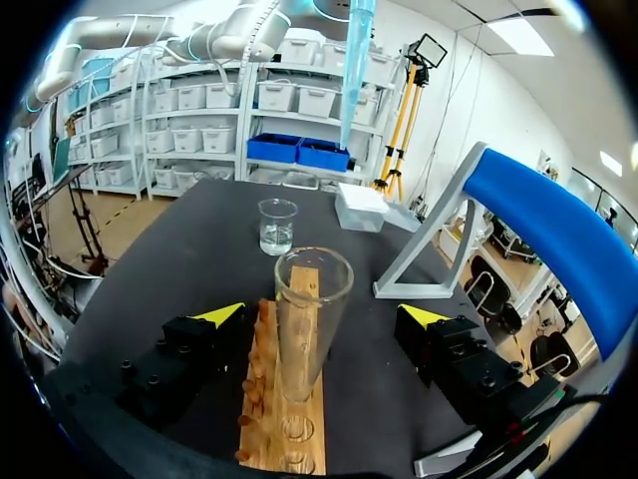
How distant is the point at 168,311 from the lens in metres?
0.218

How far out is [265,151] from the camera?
5.144 ft

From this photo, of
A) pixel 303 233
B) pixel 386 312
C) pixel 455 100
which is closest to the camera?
pixel 386 312

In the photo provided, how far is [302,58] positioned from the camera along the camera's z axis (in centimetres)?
120.1

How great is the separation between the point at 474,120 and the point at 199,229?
3.010 metres

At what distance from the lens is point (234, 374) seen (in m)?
0.180

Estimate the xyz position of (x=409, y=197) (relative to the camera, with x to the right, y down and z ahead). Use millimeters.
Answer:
(1076, -452, 2458)

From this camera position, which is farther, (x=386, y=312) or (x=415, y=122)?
(x=415, y=122)

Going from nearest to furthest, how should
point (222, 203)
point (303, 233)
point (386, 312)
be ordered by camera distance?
1. point (386, 312)
2. point (303, 233)
3. point (222, 203)

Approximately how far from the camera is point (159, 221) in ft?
1.219

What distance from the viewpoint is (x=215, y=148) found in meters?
1.599

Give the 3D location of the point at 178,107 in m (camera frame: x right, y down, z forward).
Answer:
(-1.342, -1.170, 1.347)

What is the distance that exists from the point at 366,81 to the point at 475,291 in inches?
64.55

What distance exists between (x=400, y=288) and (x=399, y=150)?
171.1 centimetres

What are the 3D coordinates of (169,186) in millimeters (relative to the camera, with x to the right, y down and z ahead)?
(-1634, -501, 1768)

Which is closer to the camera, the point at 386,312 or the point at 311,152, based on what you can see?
the point at 386,312

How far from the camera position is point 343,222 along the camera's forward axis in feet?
1.578

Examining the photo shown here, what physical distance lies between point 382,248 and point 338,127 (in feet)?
6.342

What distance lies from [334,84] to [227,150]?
3.844 feet

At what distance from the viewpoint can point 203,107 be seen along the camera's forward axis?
57.11 inches

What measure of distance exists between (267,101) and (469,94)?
2370 millimetres

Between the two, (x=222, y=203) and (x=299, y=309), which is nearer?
(x=299, y=309)

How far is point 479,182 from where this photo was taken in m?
0.194
